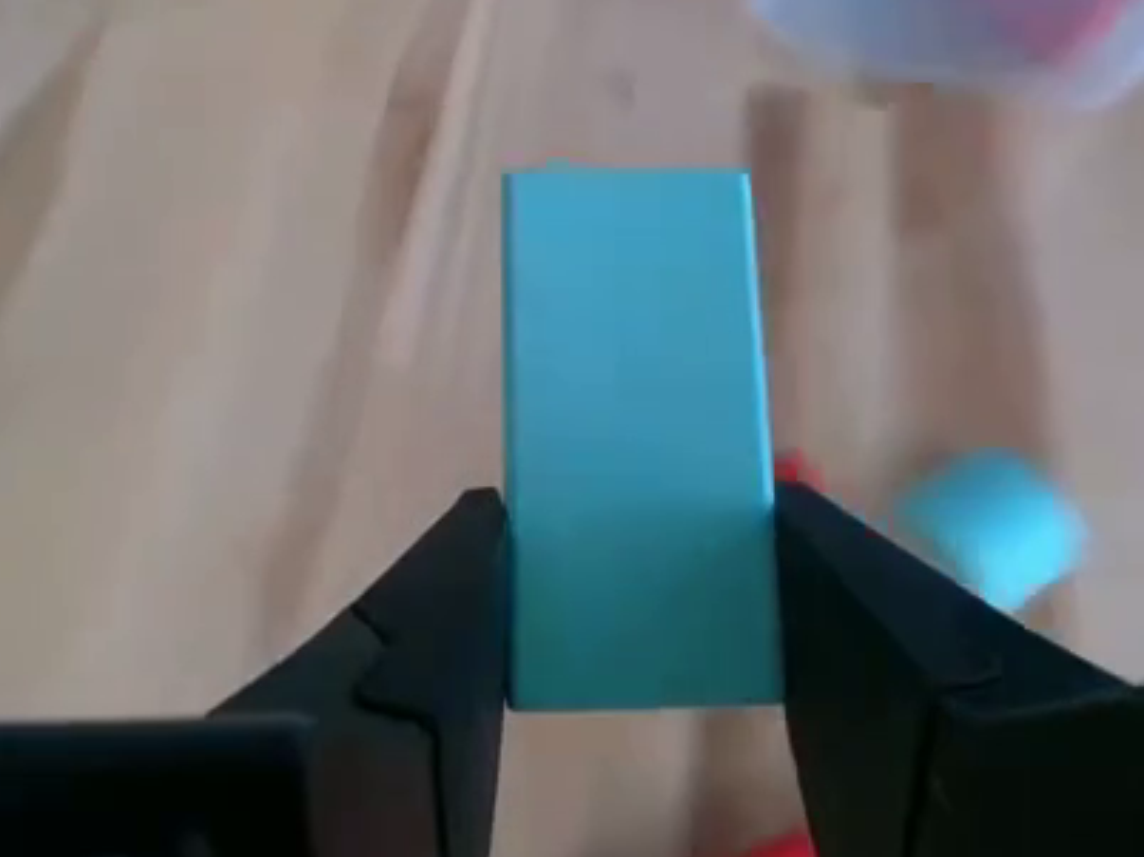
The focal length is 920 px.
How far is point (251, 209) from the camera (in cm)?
24.7
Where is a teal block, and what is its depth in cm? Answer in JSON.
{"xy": [994, 519], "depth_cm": 21.0}
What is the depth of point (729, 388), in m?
0.10
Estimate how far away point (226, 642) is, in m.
0.20
